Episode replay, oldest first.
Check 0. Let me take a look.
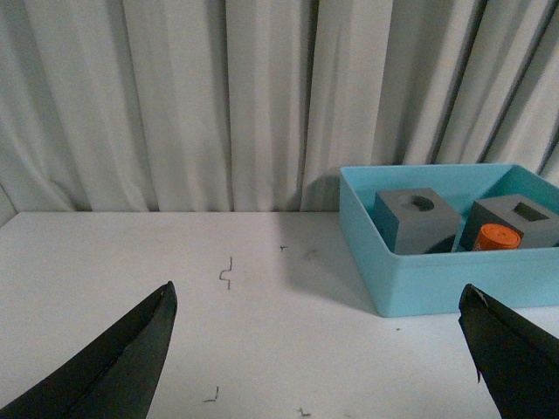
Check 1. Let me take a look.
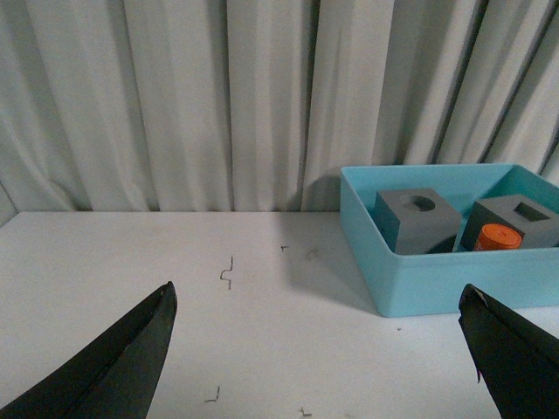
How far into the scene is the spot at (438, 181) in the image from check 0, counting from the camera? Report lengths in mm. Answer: around 595 millimeters
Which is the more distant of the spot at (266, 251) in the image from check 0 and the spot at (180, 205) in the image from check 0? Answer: the spot at (180, 205) in the image from check 0
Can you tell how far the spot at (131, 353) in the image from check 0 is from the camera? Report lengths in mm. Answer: around 75 millimeters
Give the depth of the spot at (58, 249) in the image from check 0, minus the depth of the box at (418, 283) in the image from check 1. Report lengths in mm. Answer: 144 millimeters
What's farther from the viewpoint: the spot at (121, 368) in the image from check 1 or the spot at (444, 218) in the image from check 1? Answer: the spot at (444, 218) in the image from check 1
